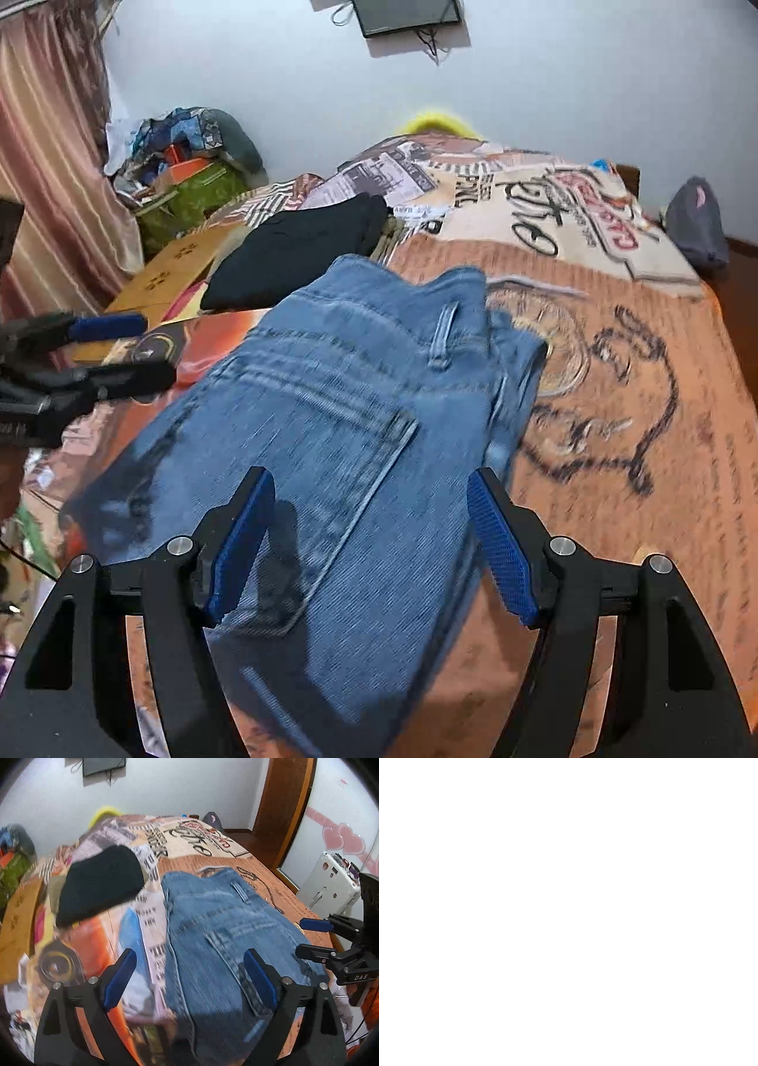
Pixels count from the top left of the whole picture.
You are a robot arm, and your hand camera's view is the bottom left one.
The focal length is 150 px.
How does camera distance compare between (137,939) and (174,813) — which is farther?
(174,813)

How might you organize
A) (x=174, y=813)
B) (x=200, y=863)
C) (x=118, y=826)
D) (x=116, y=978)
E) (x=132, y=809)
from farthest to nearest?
1. (x=174, y=813)
2. (x=132, y=809)
3. (x=118, y=826)
4. (x=200, y=863)
5. (x=116, y=978)

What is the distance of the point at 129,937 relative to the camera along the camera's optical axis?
23.2cm

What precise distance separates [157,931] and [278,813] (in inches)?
85.38

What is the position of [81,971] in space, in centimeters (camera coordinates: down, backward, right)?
(10.5, -18.6, -19.1)

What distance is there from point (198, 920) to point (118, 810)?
59.65 inches

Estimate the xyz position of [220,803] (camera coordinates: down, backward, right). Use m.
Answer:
(-1.393, -1.494, 0.398)

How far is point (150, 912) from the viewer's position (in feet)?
0.90

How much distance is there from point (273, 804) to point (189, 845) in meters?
1.96

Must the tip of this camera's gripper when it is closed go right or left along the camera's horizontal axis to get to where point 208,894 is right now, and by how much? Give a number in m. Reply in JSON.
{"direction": "right", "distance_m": 0.026}

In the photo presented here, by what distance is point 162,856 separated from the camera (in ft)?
1.24

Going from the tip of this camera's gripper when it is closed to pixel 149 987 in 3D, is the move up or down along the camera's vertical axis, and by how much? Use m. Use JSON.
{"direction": "down", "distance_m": 0.069}

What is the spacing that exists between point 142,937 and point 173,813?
1622mm

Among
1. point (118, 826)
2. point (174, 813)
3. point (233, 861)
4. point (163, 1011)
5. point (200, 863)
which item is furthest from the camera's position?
point (174, 813)

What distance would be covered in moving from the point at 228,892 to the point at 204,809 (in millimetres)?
1760

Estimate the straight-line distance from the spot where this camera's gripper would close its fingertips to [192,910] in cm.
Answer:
6.4

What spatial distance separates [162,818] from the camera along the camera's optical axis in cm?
63.1

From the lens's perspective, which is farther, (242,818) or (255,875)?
(242,818)

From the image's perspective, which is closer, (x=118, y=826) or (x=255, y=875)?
(x=255, y=875)

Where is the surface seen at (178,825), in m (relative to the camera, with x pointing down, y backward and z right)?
(-0.388, -0.581, -0.052)

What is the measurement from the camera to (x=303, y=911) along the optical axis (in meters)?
0.35

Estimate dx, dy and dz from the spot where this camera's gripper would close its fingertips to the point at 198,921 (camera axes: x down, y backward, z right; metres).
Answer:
(-0.023, -0.041, 0.009)

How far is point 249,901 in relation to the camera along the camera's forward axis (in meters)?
0.23

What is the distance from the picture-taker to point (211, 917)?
172 millimetres

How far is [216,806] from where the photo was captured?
1.50 metres

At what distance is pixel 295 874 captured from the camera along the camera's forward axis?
3.677 feet

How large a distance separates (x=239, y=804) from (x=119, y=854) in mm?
2044
